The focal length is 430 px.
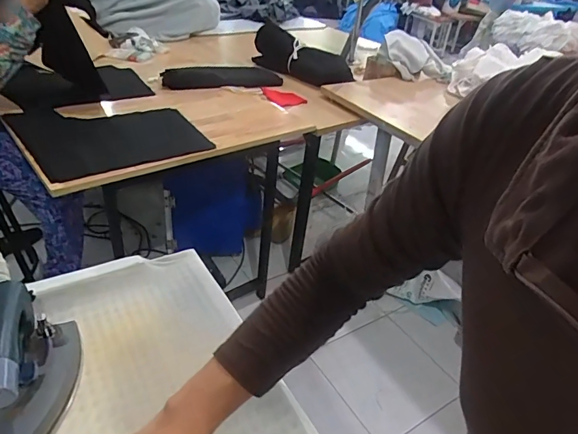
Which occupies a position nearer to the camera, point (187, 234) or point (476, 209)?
point (476, 209)

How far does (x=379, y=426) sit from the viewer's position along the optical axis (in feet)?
4.63

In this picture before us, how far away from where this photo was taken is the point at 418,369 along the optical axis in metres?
1.54

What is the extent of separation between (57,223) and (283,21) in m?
1.81

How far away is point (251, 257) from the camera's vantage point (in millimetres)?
2074

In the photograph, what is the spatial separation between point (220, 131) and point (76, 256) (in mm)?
755

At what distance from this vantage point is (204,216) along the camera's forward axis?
191.0 centimetres

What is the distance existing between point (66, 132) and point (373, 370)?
1282 mm

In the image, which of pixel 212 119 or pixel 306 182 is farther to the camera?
pixel 306 182

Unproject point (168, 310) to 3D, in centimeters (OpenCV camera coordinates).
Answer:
(-18.9, 14.6, 66.9)

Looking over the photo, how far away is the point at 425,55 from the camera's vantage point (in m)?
1.82

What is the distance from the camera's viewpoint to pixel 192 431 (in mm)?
429

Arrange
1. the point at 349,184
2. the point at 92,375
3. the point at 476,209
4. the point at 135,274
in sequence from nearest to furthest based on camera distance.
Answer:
the point at 476,209 → the point at 92,375 → the point at 135,274 → the point at 349,184

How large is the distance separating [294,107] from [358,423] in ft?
3.60

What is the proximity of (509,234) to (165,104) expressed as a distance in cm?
140.1

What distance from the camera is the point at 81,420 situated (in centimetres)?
50.8

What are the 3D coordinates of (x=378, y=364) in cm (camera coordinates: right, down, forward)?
(32.0, 52.7, 152.9)

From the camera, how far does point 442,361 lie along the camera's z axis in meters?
1.69

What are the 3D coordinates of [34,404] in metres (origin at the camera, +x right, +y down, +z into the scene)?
(-0.297, 0.218, 0.499)

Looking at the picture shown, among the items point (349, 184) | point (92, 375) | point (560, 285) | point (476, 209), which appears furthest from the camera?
point (349, 184)

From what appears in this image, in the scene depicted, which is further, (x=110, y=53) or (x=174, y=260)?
(x=110, y=53)

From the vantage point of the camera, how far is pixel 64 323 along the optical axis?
2.008ft

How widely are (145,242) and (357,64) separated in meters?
1.31
